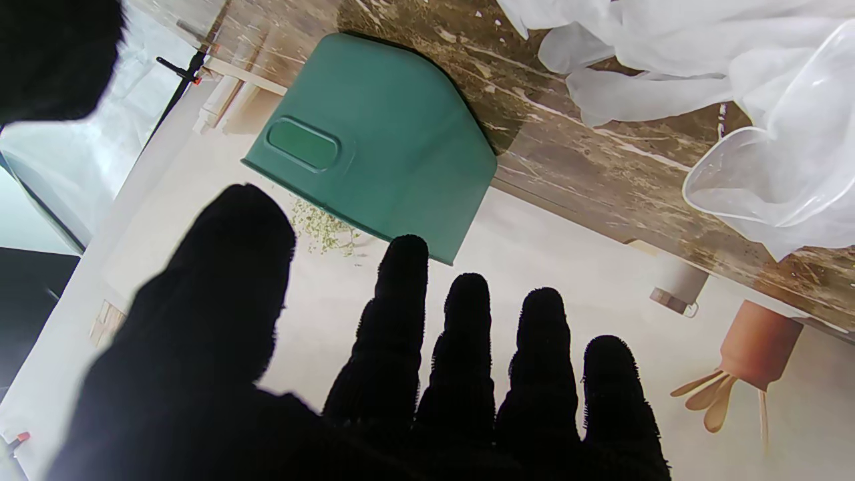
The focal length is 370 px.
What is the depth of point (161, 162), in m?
0.96
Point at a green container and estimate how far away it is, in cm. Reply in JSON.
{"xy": [372, 145], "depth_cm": 28.0}
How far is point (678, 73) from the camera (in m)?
0.16
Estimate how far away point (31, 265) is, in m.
2.38
